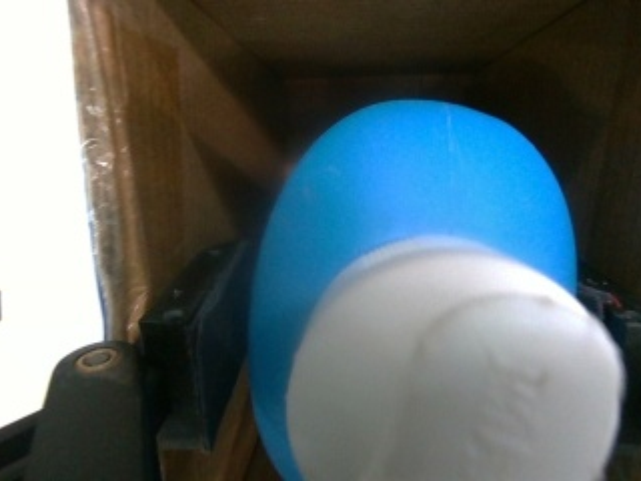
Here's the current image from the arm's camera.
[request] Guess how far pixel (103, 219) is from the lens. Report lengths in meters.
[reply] Looks like 0.069 m.
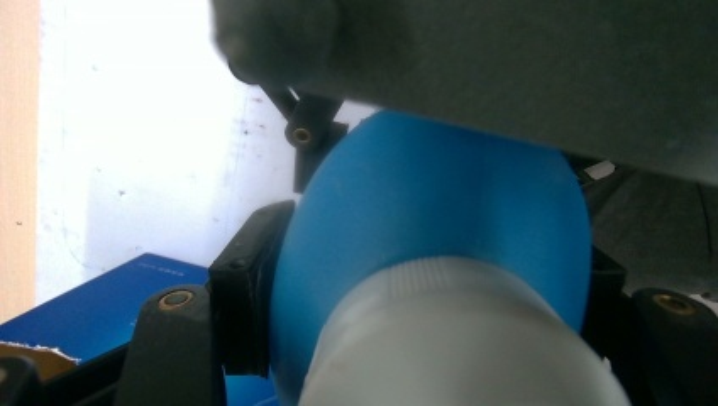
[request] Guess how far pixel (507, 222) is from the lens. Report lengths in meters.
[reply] Looks like 0.065 m.
